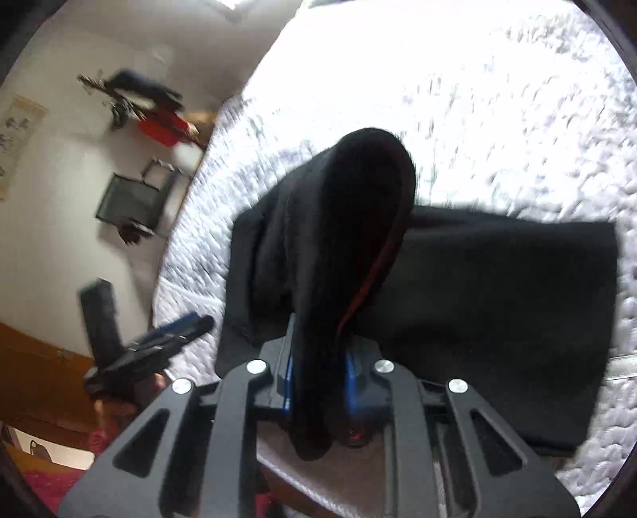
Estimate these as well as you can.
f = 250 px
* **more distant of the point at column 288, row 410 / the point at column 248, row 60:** The point at column 248, row 60.
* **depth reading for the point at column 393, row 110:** 10.1 inches.
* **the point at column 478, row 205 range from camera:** 6.6 inches.
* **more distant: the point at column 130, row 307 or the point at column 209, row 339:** The point at column 130, row 307.
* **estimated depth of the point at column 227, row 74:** 66.5 inches.
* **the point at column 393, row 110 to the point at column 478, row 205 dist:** 6.8 inches.
